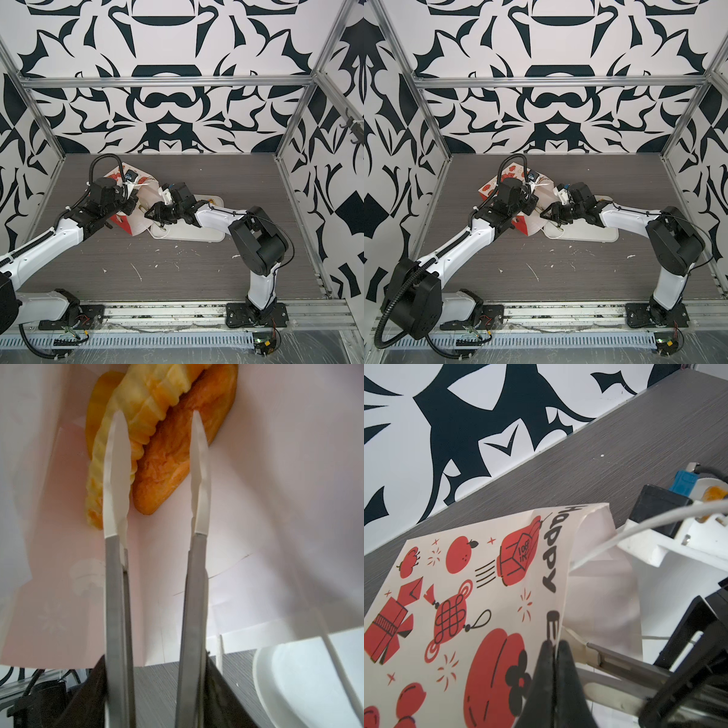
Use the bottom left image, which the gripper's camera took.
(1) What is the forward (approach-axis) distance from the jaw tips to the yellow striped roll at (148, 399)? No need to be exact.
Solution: Approximately 11 centimetres.
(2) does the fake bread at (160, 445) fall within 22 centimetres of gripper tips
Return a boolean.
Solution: True
